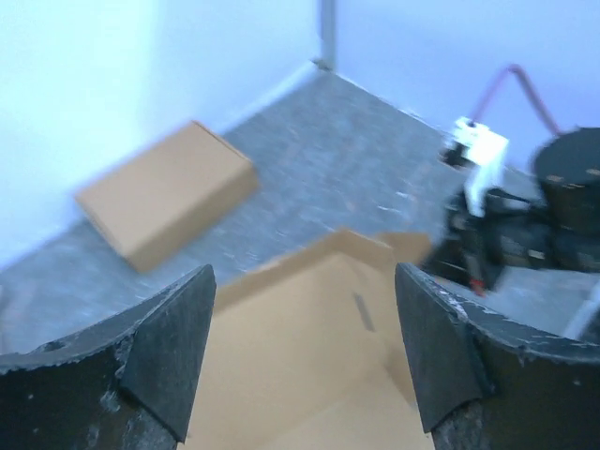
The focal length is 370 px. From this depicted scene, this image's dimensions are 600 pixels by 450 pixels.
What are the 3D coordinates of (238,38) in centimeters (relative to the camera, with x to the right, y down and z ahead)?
(-13.3, -36.6, 71.8)

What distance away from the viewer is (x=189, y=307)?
11.6 centimetres

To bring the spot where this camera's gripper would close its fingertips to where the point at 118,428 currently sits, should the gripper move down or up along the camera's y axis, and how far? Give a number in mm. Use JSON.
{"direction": "down", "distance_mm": 23}

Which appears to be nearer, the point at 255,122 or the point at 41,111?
the point at 41,111

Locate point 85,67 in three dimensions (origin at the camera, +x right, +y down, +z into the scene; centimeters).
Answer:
(-33.6, -23.9, 55.3)

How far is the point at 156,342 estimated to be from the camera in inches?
3.58

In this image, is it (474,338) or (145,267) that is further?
(145,267)

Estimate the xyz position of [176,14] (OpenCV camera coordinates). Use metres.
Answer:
(-0.216, -0.352, 0.607)

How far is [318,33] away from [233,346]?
2.392 feet

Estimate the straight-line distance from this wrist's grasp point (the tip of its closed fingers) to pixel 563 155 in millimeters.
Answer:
214

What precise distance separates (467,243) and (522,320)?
0.260 metres

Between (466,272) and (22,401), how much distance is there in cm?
39.0

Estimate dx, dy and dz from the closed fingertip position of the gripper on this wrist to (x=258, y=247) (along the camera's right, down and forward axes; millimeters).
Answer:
(-77, 20, 463)

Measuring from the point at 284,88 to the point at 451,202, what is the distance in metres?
0.621

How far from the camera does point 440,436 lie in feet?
0.326

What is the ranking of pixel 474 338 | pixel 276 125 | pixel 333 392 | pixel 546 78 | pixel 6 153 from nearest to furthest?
pixel 474 338 → pixel 333 392 → pixel 6 153 → pixel 546 78 → pixel 276 125

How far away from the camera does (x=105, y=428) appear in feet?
0.229

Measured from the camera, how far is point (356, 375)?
48.7 cm

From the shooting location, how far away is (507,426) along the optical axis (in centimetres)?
6.7

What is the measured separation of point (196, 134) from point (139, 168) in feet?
0.397

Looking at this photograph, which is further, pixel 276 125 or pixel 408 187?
pixel 276 125

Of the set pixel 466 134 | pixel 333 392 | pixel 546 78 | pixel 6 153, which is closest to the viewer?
pixel 466 134

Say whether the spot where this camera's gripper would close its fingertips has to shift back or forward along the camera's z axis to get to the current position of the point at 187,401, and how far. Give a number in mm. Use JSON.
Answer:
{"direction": "back", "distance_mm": 36}

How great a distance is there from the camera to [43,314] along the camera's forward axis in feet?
1.879

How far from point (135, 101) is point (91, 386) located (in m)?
0.672

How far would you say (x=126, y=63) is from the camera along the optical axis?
1.937ft

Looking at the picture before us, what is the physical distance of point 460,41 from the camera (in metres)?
0.642
